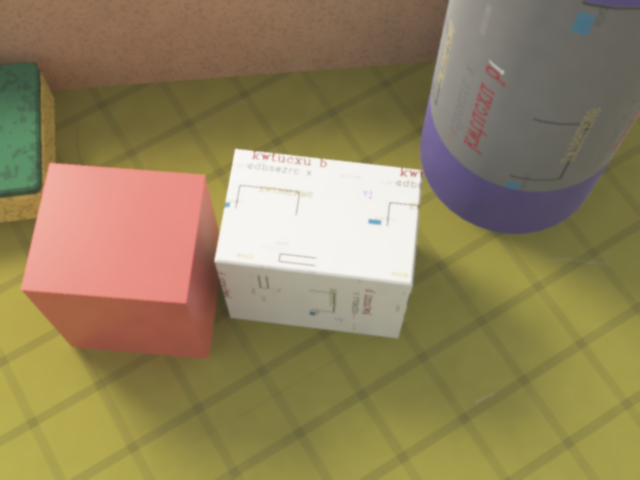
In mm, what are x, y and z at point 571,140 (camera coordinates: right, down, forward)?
(84, -33, 304)

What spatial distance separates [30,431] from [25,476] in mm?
17

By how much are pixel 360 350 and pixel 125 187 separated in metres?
0.113

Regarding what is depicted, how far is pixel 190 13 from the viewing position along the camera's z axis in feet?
1.191

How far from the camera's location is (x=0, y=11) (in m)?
0.351

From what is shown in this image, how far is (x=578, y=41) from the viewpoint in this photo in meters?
0.254

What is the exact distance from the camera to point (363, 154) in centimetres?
39.1

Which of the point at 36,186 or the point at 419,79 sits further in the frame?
the point at 419,79

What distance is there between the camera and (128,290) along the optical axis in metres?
0.296

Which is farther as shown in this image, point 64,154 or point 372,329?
point 64,154

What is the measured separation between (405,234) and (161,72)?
15.1cm

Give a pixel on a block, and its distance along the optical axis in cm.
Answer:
[126, 260], 30.0 cm

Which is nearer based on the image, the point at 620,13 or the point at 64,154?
the point at 620,13

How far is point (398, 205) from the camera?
0.314 metres

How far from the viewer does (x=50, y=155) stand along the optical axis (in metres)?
0.379

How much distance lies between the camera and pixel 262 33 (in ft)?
1.245

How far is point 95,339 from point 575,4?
8.24 inches

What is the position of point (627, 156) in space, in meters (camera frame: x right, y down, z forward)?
(0.132, -0.036, 0.391)
